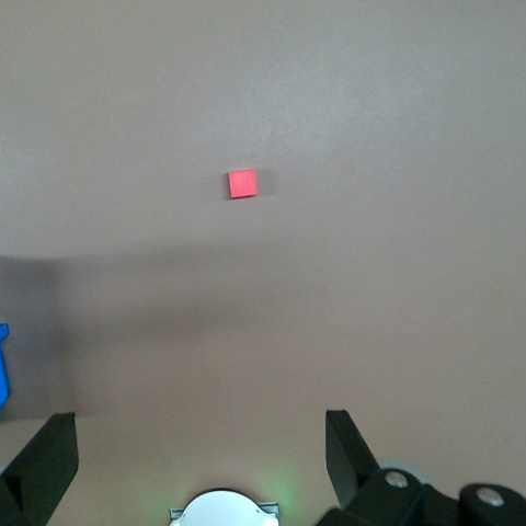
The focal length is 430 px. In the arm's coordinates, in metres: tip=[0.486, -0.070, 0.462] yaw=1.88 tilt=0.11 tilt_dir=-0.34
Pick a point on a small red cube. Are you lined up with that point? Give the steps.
Small red cube: at (242, 180)
Spot straight below the gripper: (239, 241)
Error right in the image: about 0.006 m
Error up in the image: about 0.088 m
Image right, in the arm's axes = (cos(yaw), sin(yaw)) = (cos(1.88), sin(1.88)) = (-0.304, 0.953)
Image up, in the arm's axes = (-sin(yaw), cos(yaw)) = (-0.953, -0.304)
Move = error right * image right + error up * image up = 0.006 * (-0.304, 0.953) + 0.088 * (-0.953, -0.304) = (-0.086, -0.021) m
Goal = tip + move = (0.486, -0.070) + (-0.086, -0.021) = (0.400, -0.091) m
Distance to move = sqrt((-0.086)^2 + (-0.021)^2) = 0.089 m
Lined up (within 0.02 m)? 0.089 >= 0.02, so no
